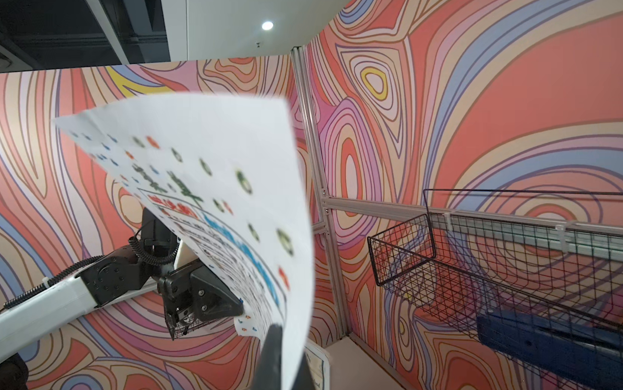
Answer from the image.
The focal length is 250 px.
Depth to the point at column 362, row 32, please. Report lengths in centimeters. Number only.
64.1
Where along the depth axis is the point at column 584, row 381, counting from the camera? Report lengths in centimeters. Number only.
26.4
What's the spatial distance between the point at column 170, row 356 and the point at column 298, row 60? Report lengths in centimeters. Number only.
96.5
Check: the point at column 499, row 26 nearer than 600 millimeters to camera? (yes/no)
yes
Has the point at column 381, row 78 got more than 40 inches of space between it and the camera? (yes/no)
no
